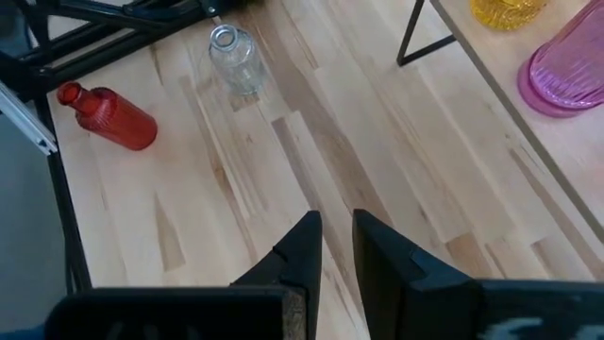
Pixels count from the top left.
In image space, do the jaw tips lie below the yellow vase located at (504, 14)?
yes

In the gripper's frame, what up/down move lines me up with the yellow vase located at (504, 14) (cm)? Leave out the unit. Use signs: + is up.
9.0

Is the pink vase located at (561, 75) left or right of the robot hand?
right

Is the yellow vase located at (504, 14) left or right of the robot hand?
right

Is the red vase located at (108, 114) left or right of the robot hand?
left

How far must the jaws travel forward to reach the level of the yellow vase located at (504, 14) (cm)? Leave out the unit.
20.0

